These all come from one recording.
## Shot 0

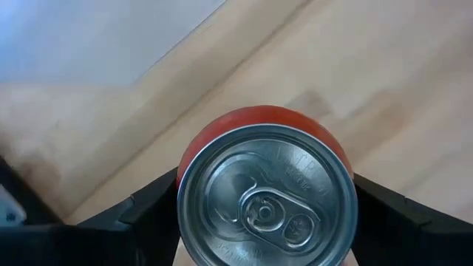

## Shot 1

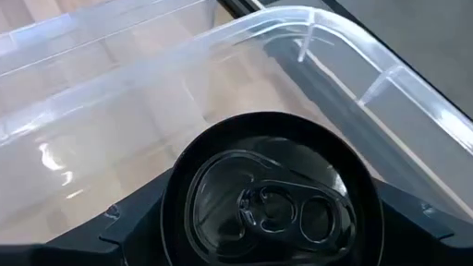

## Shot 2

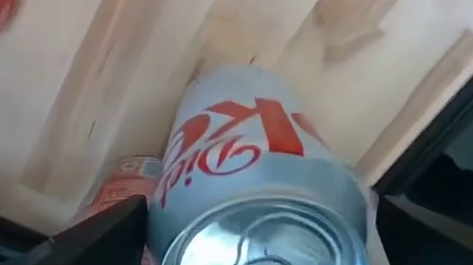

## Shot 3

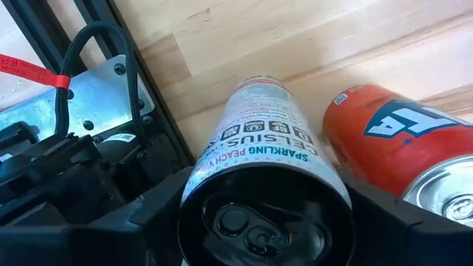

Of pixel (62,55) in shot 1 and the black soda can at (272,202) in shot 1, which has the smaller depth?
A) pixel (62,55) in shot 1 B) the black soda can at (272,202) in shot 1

B

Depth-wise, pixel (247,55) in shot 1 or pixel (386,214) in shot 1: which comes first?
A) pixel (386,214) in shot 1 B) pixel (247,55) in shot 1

A

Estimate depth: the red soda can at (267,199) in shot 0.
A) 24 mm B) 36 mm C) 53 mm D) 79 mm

D

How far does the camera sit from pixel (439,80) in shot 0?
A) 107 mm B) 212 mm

B

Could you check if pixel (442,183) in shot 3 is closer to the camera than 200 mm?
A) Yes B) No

A

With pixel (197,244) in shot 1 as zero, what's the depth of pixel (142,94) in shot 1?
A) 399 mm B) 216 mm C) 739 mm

B

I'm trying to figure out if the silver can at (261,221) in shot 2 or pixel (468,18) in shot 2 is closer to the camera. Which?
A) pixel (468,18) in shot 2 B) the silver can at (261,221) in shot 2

B

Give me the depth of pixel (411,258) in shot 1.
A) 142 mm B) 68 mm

B

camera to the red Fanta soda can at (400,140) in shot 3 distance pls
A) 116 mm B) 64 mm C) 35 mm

A

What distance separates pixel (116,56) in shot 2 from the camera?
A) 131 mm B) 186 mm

B

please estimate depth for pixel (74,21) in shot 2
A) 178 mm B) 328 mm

A

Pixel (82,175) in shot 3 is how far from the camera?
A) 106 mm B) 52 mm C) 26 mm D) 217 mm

A

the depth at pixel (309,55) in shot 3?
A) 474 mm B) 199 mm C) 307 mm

B

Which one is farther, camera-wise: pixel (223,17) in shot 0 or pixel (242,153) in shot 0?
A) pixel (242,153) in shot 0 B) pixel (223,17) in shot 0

B

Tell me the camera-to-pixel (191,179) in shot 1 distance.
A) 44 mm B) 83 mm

B

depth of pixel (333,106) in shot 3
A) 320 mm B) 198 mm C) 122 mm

B

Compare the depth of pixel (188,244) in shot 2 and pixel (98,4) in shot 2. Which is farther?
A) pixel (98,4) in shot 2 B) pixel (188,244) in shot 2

A

